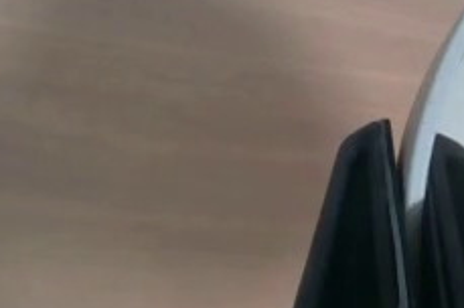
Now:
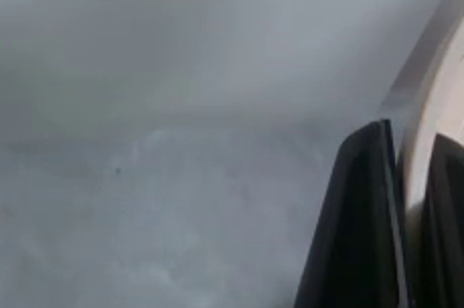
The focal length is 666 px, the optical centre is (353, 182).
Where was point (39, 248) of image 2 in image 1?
out of view
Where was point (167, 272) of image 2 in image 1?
out of view
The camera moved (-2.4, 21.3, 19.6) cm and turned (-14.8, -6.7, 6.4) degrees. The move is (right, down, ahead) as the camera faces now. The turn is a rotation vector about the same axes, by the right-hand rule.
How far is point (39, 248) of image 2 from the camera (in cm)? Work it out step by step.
Match in image 1: out of view, so can't triangulate
Estimated depth ≈ 71.7 cm
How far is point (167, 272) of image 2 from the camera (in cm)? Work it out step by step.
Match in image 1: out of view, so can't triangulate
Estimated depth ≈ 74.1 cm
